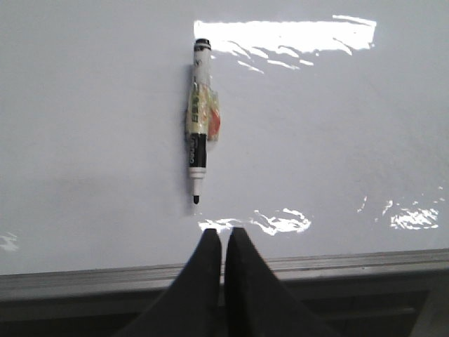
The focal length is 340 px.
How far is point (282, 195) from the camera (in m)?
0.310
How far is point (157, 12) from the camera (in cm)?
31.7
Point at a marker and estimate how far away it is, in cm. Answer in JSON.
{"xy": [197, 119], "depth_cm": 28.3}
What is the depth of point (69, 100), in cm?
29.6
